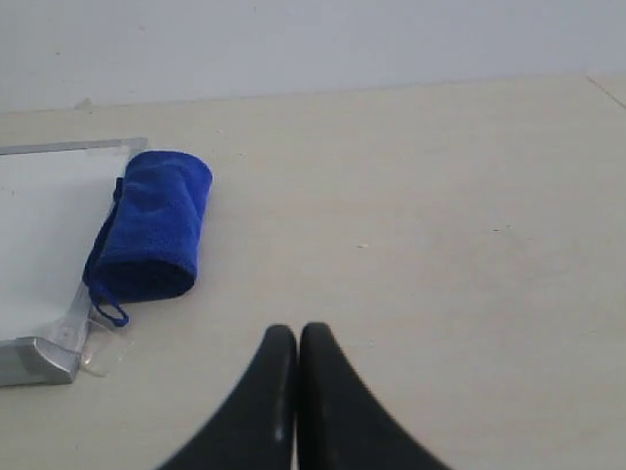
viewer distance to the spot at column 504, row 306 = 379 millimetres.
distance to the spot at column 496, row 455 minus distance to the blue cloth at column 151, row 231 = -107 millimetres.
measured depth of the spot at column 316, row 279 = 405 millimetres.
